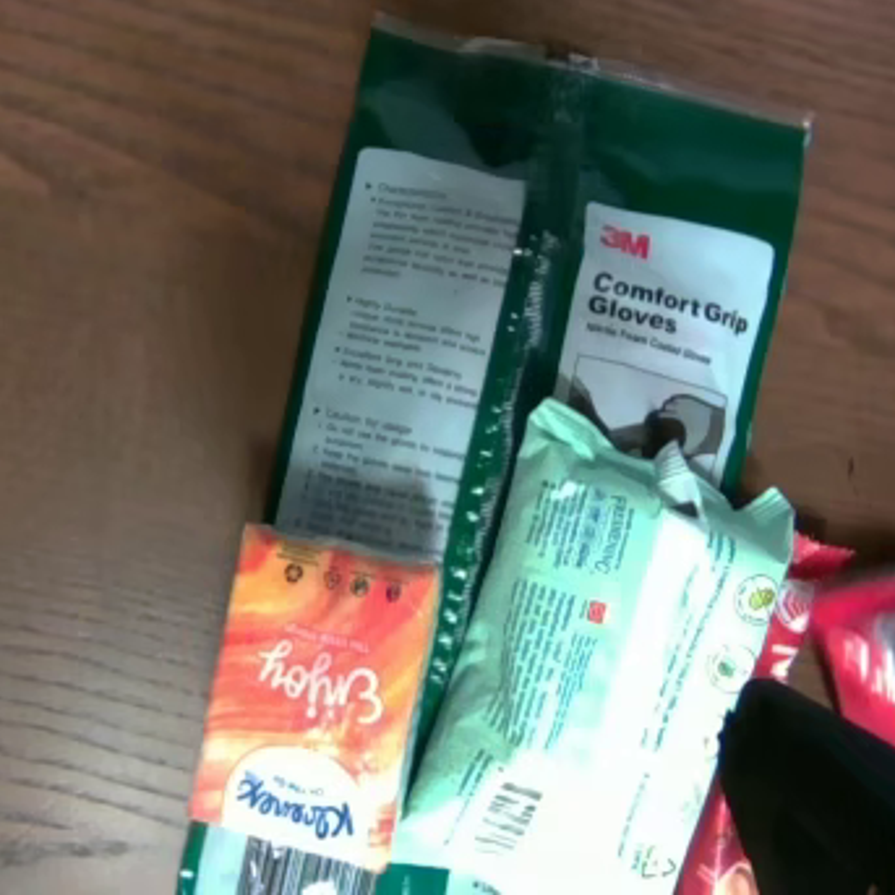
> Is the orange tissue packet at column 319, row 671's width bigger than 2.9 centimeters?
yes
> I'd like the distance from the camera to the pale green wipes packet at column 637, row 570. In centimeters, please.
21.1 centimeters
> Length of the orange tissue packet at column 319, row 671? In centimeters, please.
7.1 centimeters
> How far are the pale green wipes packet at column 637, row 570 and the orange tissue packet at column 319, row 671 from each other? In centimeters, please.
8.3 centimeters
